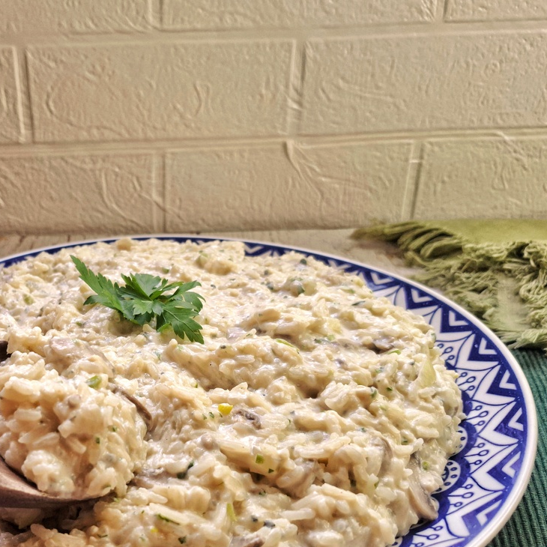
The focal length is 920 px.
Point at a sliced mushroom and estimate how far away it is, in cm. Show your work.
Pixel: (419, 494)
Edges: (410, 458), (428, 518)
Size in the image = sqrt((428 - 410)^2 + (518 - 458)^2) = 63 px
Real size: about 2.5 cm
Distance = focal length * real size / size in the image = 920 * 2.5 / 63 = 36.5 cm
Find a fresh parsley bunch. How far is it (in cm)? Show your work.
Pixel: (148, 300)
Edges: (73, 262), (200, 325)
Size in the image = sqrt((200 - 73)^2 + (325 - 262)^2) = 142 px
Real size: about 6.9 cm
Distance = focal length * real size / size in the image = 920 * 6.9 / 142 = 44.7 cm
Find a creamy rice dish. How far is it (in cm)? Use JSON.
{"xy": [191, 428], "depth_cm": 37.7}
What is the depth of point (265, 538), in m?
0.34
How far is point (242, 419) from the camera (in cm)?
38.3
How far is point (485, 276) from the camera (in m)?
0.60
